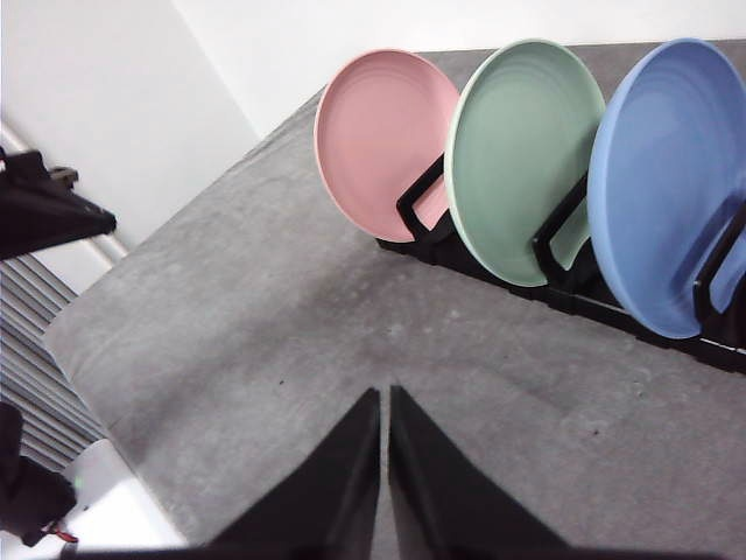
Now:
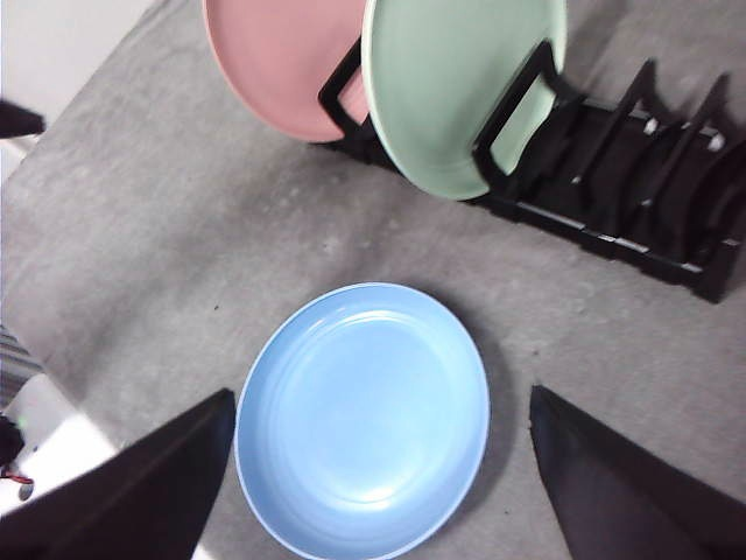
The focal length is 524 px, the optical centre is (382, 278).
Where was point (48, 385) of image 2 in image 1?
[109, 449]
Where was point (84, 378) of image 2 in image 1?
[145, 443]
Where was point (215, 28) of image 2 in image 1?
[320, 144]
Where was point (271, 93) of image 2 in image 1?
[357, 199]
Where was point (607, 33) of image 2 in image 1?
hidden
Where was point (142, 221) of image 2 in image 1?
[223, 308]
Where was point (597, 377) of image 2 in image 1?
[659, 457]
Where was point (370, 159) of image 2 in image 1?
[435, 261]
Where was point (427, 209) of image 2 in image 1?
[487, 302]
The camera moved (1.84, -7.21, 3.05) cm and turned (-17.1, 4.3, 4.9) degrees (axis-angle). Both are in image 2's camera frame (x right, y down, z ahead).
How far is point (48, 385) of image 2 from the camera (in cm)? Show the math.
In image 1: (109, 449)
Lens distortion: small
Without the rotation = (109, 449) rotated by (17.1, -4.3, -4.9) degrees = (83, 314)
Disparity in y = 314 − 385 = -71 px
Pixels from centre = 314 − 278 = 36 px
Depth = (focal length × move down − pixels from centre × move ahead) / disparity = (524 × (-7.21) − 36 × 3.05) / (-71) = (-3778.04 − 109.8) / (-71) = -3887.84 / (-71) = 54.8 cm
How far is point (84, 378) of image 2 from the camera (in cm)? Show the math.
In image 1: (145, 443)
Lens distortion: small
Without the rotation = (145, 443) rotated by (17.1, -4.3, -4.9) degrees = (118, 305)
Disparity in y = 305 − 378 = -73 px
Pixels from centre = 305 − 278 = 27 px
Depth = (focal length × move down − pixels from centre × move ahead) / disparity = (524 × (-7.21) − 27 × 3.05) / (-73) = (-3778.04 − 82.35) / (-73) = -3860.39 / (-73) = 52.9 cm
